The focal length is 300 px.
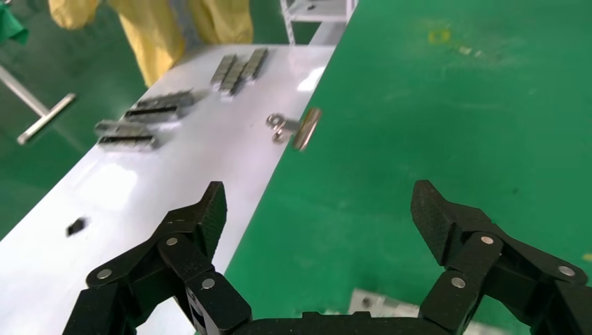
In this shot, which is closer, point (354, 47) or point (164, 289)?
point (164, 289)

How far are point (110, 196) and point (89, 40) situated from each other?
298.7 cm

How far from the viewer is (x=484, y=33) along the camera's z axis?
0.459m

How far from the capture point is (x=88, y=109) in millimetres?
2240

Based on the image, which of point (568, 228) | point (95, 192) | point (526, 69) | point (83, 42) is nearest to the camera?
point (568, 228)

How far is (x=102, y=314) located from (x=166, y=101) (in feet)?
2.051

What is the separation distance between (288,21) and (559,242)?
1543 millimetres

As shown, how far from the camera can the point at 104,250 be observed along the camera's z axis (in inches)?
17.94

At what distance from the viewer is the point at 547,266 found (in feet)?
0.309

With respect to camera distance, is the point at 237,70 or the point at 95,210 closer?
the point at 95,210

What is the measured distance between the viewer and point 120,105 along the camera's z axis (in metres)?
2.224

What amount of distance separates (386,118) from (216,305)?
342 mm

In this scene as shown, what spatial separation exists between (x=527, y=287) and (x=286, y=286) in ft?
0.641

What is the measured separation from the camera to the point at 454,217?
0.398 feet

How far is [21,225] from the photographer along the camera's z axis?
1.705 ft

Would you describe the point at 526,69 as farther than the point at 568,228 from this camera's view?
Yes

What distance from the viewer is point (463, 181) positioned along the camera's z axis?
0.307m

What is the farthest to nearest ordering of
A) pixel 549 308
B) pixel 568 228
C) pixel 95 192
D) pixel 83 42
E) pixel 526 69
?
pixel 83 42 → pixel 95 192 → pixel 526 69 → pixel 568 228 → pixel 549 308

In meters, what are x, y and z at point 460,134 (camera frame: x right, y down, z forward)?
(0.188, -0.043, 0.347)

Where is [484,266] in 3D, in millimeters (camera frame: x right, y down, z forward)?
(57, 29, 92)

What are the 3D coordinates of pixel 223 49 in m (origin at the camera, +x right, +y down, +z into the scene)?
(-0.184, -0.305, 0.760)

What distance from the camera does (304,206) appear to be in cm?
31.0

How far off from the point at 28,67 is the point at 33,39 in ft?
1.043
